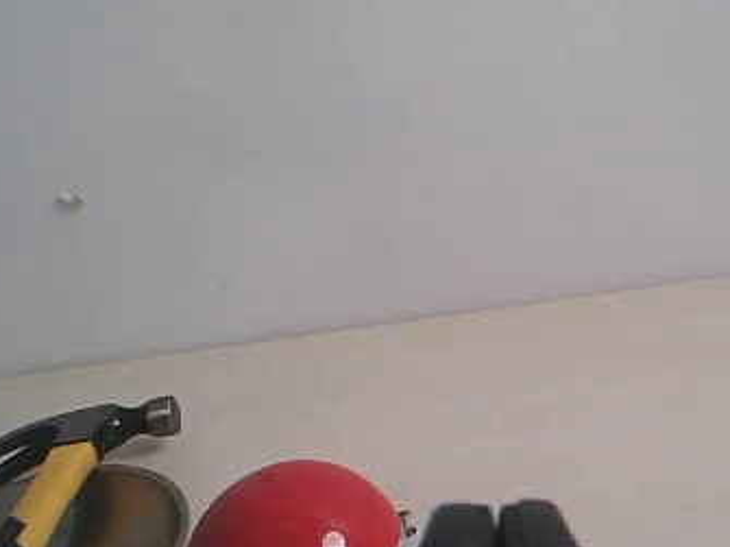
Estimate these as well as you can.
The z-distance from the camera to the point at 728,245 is 67 cm.
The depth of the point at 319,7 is 66 cm.
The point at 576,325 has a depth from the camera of 68 cm.
